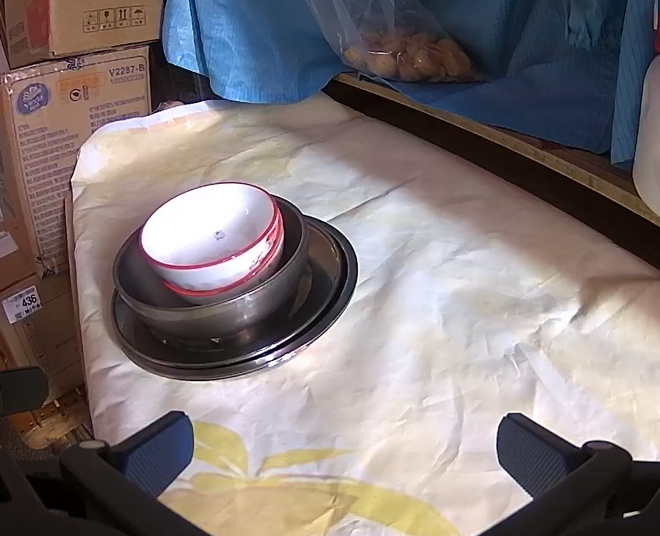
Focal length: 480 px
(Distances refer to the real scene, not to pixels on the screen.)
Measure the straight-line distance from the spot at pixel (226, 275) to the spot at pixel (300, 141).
About 32.9 centimeters
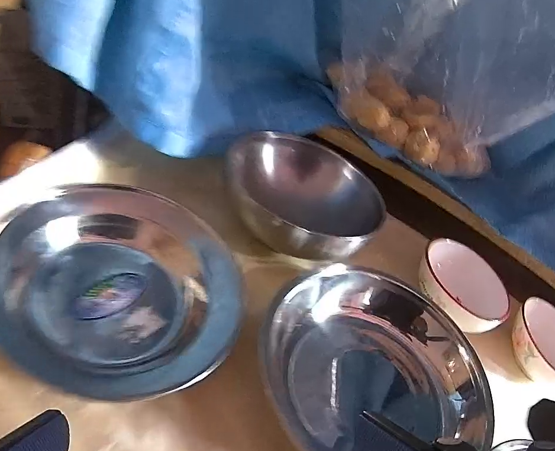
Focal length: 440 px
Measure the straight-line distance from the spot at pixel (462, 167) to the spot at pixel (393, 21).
About 15.3 centimeters
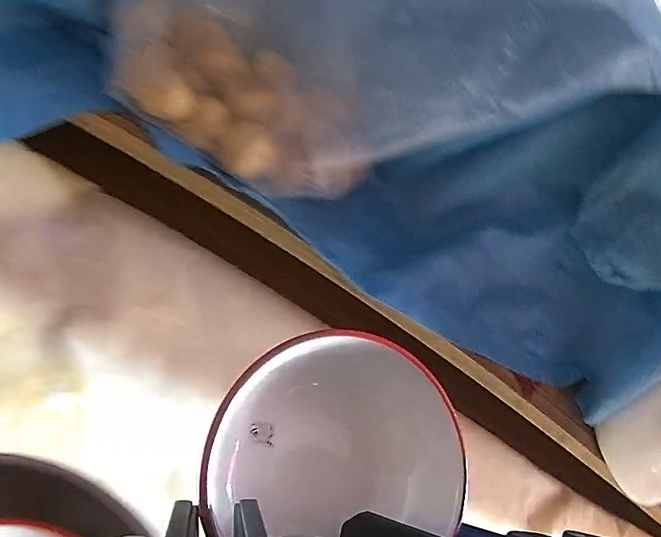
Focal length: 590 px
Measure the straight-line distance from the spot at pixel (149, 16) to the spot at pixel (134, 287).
About 14.4 centimeters
